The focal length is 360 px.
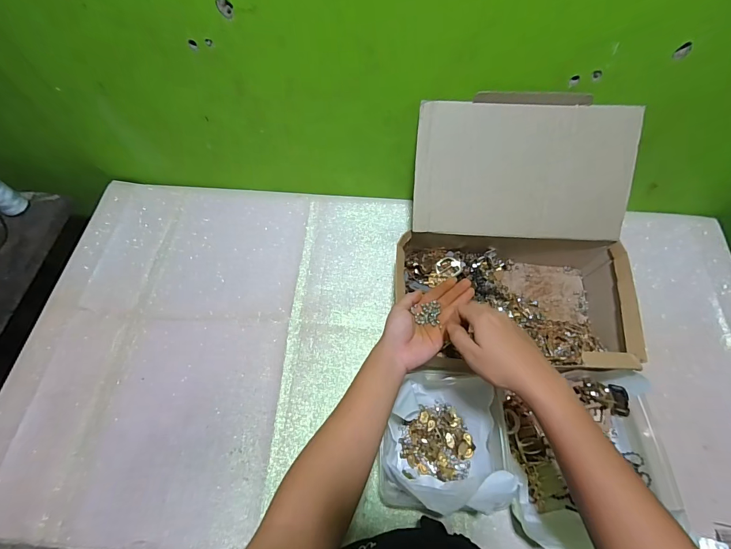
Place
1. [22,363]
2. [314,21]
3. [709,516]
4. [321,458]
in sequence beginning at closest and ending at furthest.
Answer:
[321,458], [314,21], [709,516], [22,363]

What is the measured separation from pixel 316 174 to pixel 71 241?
19.47 inches

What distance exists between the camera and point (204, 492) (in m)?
0.498

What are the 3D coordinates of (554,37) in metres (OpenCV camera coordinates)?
(0.237, -0.297, 0.448)

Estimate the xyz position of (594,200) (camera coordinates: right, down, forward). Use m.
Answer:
(0.343, -0.111, 0.535)

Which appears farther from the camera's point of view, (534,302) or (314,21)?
(534,302)

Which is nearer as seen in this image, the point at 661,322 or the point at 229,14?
the point at 229,14

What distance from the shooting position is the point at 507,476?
431mm

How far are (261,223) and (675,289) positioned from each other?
76.2 centimetres

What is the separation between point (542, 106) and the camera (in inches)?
20.35

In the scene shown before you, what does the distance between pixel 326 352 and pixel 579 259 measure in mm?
467

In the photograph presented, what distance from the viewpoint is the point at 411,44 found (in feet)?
1.536

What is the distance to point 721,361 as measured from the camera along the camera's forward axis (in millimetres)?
564

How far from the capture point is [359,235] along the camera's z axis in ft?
2.265

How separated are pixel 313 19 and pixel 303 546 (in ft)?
1.832

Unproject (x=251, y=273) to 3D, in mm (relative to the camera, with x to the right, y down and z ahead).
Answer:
(-209, -2, 654)

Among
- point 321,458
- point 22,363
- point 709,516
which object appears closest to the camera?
point 321,458

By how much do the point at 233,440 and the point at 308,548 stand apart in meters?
0.292

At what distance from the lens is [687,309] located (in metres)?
0.602

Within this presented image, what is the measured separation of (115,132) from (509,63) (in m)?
0.671

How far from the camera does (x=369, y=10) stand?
1.442ft

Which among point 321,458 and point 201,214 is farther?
point 201,214

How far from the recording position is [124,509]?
1.599 ft
